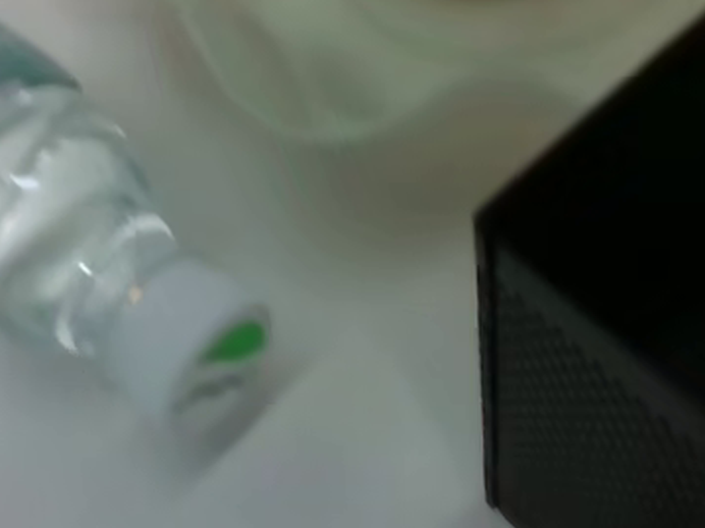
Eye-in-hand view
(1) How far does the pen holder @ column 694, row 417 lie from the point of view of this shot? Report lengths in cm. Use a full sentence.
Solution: Relative to the camera, the pen holder @ column 694, row 417 sits at a depth of 14.0 cm.
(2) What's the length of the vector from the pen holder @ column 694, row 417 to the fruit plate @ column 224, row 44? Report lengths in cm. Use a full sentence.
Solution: From the pen holder @ column 694, row 417 to the fruit plate @ column 224, row 44 it is 15.6 cm.
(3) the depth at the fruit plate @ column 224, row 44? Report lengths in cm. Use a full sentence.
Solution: The z-distance from the camera to the fruit plate @ column 224, row 44 is 26.5 cm.
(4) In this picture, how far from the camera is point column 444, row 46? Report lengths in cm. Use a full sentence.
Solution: The estimated depth of point column 444, row 46 from the camera is 29.6 cm.
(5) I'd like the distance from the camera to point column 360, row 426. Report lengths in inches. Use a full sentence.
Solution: In camera coordinates, point column 360, row 426 has a depth of 10.0 in.
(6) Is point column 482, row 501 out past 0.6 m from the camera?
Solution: No.
